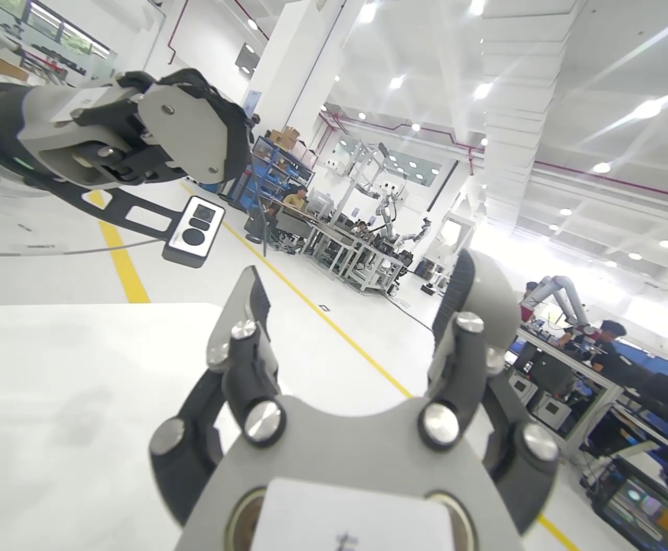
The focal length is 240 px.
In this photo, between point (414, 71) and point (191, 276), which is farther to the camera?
point (414, 71)

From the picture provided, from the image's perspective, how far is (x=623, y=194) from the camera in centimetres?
509.0

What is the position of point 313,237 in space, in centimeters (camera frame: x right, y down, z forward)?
(-77.3, -39.7, 452.0)

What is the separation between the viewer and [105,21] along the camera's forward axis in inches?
214.69

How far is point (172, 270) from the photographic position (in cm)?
182.0

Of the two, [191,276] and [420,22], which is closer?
[191,276]

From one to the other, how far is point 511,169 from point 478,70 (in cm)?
248.5

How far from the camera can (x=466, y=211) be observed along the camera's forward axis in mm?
7362

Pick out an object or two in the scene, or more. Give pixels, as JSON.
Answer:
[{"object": "white worktop", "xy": [77, 374]}, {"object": "thin dark zip tie", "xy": [264, 235]}]

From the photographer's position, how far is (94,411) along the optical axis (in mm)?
277

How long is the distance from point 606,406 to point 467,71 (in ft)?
18.712

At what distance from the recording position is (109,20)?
5.503m

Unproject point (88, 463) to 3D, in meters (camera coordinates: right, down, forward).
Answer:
(-0.274, 0.212, 0.237)

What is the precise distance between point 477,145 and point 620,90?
2.810 m

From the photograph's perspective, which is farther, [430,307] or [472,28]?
[430,307]

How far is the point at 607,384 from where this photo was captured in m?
2.164

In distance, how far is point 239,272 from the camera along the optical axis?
7.905 ft

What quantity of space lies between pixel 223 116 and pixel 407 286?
6.519 m
